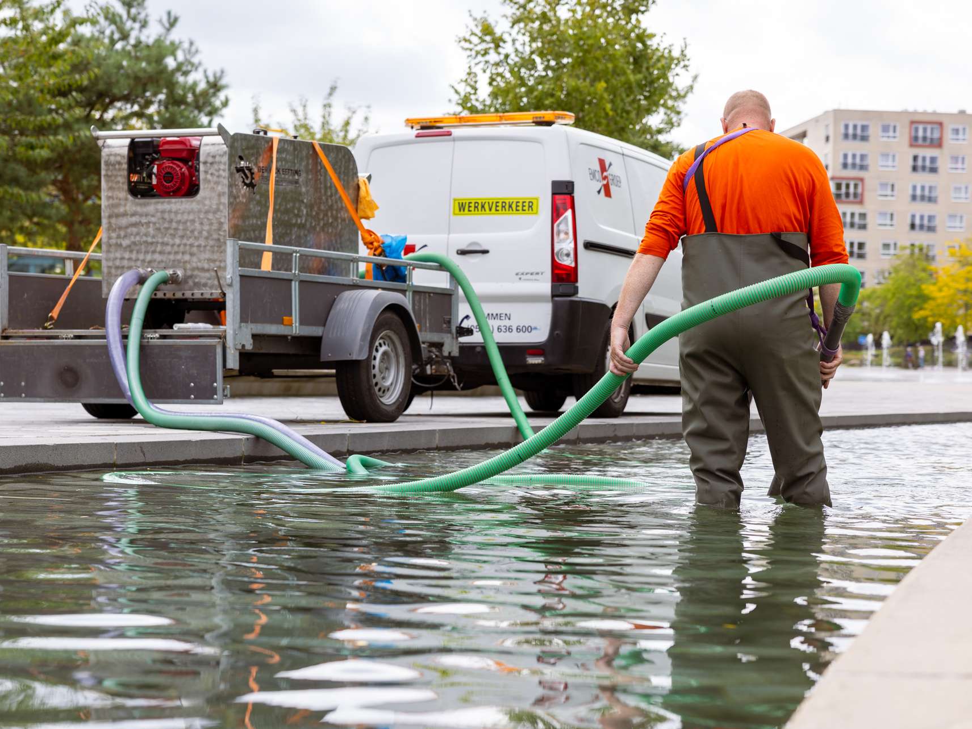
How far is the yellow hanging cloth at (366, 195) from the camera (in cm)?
1227.3
